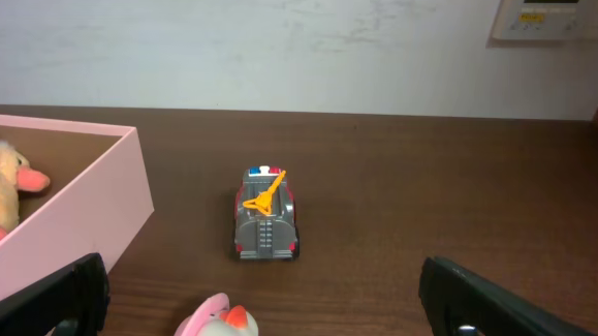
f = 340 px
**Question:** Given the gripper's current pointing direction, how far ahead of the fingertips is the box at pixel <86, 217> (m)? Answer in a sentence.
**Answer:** The forward distance from the fingertips along the gripper's pointing direction to the box at pixel <86, 217> is 0.141 metres.

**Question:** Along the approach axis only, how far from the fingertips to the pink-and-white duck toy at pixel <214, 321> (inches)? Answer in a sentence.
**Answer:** The pink-and-white duck toy at pixel <214, 321> lies ahead of the gripper tips, along the gripper axis, by 3.2 inches.

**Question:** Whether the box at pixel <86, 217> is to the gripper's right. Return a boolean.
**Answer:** false

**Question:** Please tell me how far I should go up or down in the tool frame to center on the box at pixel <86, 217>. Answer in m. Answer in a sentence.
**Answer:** The gripper's vertical error to the box at pixel <86, 217>, expressed in its own frame, is 0.085 metres down.

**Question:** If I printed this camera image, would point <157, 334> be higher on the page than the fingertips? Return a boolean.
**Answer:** False.

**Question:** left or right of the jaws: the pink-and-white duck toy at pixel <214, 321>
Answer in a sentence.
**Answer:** The pink-and-white duck toy at pixel <214, 321> is positioned to the gripper's left.

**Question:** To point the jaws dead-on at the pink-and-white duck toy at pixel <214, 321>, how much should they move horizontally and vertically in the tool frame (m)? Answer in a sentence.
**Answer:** To center the pink-and-white duck toy at pixel <214, 321> on the tool axis, the gripper moves 0.036 metres to the left and 0.124 metres down.

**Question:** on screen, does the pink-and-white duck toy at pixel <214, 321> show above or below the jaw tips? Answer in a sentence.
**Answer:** The pink-and-white duck toy at pixel <214, 321> appears below the jaw tips in the 2D image.

